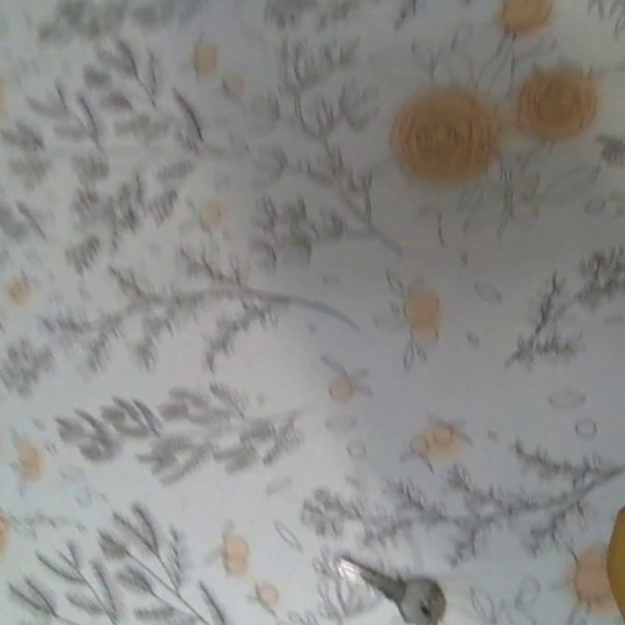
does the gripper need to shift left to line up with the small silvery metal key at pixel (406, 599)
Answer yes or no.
no

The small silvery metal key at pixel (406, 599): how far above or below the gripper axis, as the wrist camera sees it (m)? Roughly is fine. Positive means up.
-0.12

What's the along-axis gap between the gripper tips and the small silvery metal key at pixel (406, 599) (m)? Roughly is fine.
0.09

